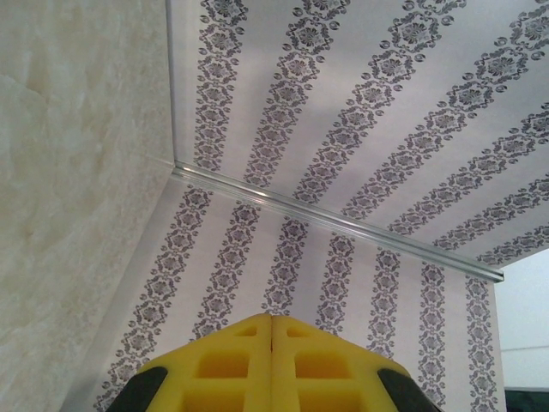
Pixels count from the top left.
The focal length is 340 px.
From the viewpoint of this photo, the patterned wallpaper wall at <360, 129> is 64.0 centimetres away.
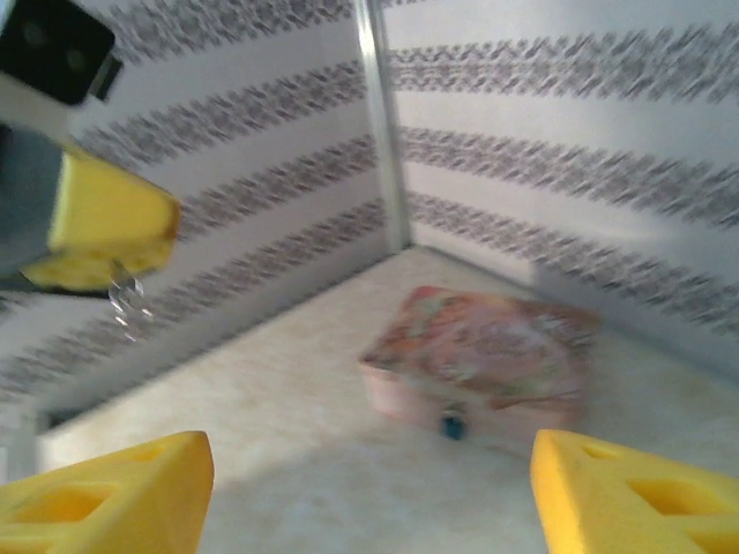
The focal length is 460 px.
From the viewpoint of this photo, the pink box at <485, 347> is 53.2 centimetres away.
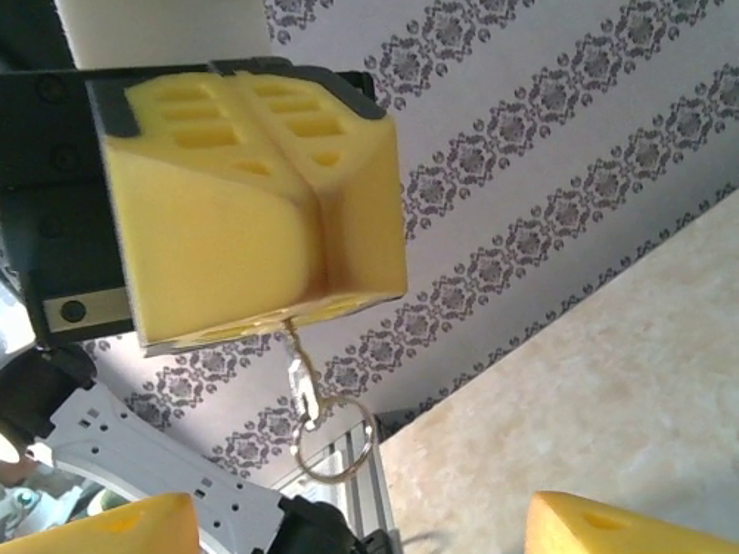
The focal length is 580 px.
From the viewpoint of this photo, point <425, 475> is 63.3 centimetres away.
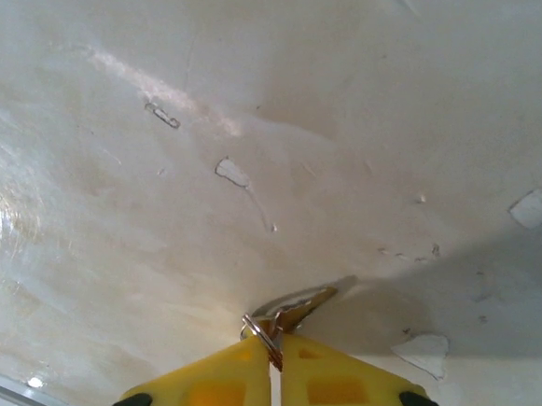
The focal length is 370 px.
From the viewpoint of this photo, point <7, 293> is 10.6 centimetres away.
